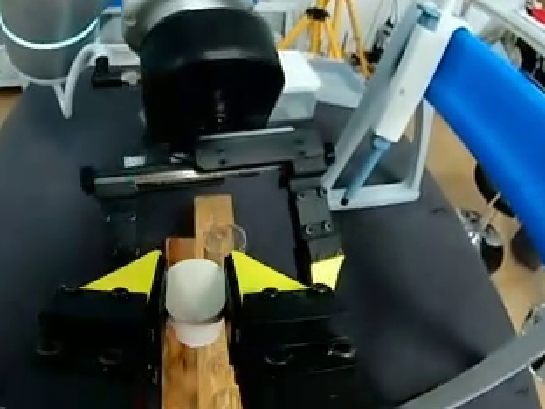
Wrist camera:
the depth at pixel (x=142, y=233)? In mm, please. ~415 millimetres
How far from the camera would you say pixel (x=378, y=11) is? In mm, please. ~2325 millimetres
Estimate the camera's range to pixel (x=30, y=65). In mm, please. ~270 millimetres
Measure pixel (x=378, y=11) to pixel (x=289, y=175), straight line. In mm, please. ~2610 millimetres
